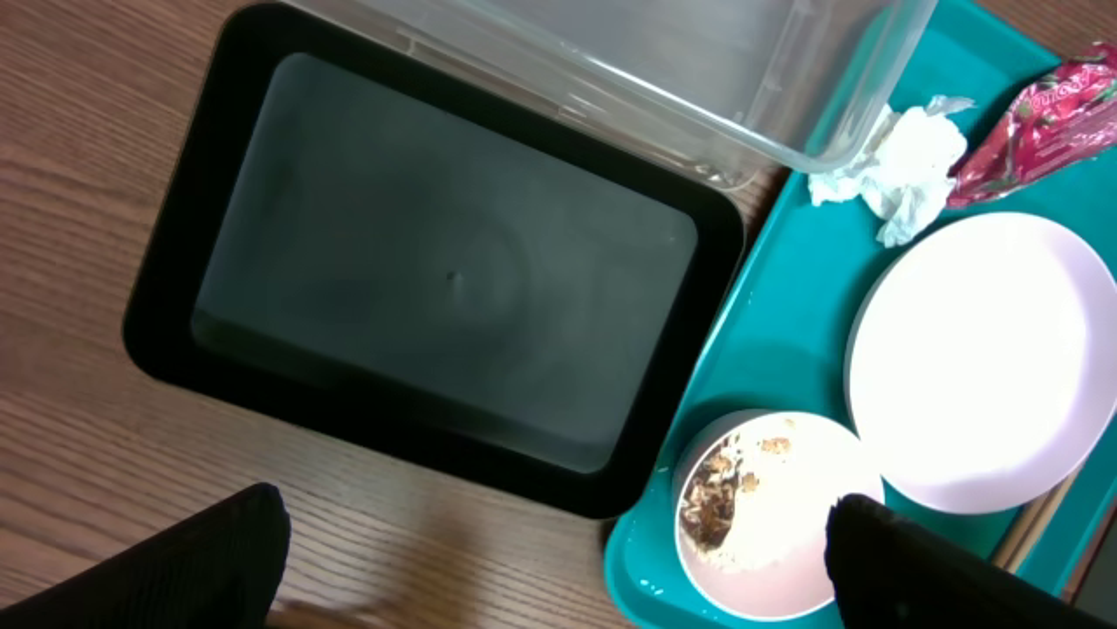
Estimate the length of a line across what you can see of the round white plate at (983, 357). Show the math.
Actual size ≈ 18.7 cm
Opposite edges: (981, 215), (981, 512)
Size in pixels = 512 - 215 = 297 px
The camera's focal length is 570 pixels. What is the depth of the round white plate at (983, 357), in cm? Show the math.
Depth = focal length * actual size / size in pixels = 570 * 18.7 / 297 = 35.9 cm
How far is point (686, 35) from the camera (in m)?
0.318
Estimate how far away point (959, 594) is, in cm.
6.6
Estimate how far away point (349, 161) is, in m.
0.303
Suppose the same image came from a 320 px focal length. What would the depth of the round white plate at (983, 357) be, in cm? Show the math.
Depth = focal length * actual size / size in pixels = 320 * 18.7 / 297 = 20.1 cm
